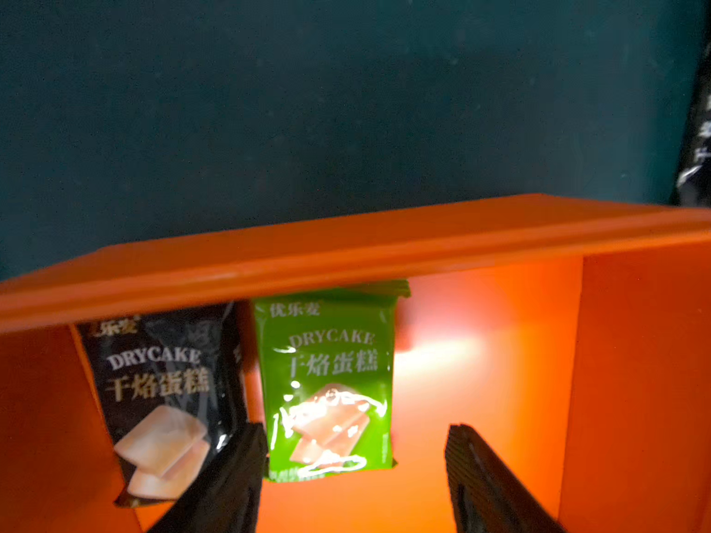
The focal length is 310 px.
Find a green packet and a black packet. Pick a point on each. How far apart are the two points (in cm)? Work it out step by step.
Green packet: at (328, 383), depth ≈ 10.1 cm
Black packet: at (164, 407), depth ≈ 9.6 cm
Offset in the image plane ≈ 5.1 cm
Depth offset = 10.1 − 9.6 = 0.5 cm
Total distance = √(offset in the image plane² + depth offset²) = √(5.1² + 0.5²) = 5.1 cm
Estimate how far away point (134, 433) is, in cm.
9.7
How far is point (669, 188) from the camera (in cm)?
10.8
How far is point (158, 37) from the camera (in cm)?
8.5
